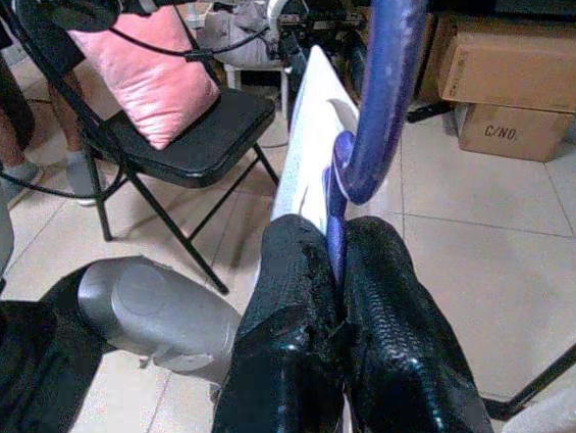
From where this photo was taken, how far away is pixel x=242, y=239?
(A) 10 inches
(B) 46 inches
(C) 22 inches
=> B
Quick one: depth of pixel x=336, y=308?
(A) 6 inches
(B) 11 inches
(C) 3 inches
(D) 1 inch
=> C
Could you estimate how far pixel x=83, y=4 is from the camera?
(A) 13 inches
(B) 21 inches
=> A
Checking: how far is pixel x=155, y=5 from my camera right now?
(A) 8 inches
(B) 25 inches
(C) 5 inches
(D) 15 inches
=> D
